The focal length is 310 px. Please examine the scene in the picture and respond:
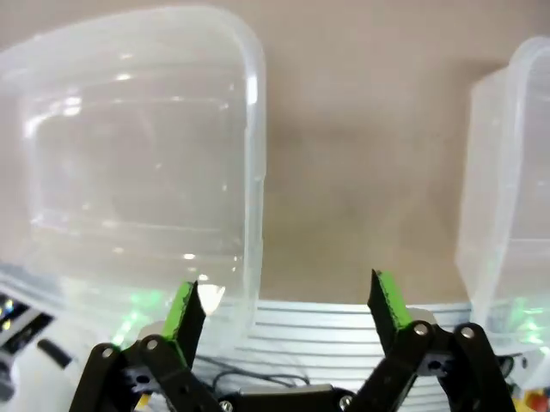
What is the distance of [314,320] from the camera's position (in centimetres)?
45.6

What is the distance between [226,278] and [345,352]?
298 millimetres

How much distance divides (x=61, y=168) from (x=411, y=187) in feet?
1.098

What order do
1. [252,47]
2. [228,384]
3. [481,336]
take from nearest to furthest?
[481,336] → [252,47] → [228,384]

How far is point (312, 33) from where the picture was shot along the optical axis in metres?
0.204

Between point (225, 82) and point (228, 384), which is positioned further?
point (228, 384)

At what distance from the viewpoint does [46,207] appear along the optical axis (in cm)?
29.0

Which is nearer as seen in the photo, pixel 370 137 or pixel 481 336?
pixel 481 336

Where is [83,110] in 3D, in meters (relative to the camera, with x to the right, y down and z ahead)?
(-0.183, -0.098, 0.247)

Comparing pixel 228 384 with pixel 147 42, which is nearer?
pixel 147 42

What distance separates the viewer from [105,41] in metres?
0.223

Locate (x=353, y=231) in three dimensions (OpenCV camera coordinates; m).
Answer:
(0.064, 0.015, 0.249)

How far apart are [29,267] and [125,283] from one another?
17.6cm

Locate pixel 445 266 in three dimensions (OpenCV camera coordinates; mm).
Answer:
(152, 48, 247)

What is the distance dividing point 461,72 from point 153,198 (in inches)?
11.03

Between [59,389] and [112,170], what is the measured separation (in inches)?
11.68

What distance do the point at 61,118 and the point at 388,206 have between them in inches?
12.56

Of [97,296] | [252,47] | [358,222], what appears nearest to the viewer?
[252,47]

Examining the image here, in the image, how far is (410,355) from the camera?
0.083m

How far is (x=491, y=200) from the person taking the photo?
222 mm

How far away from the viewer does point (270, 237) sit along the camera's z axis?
0.857 ft

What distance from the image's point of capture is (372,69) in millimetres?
206

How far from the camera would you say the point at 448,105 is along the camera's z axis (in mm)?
205
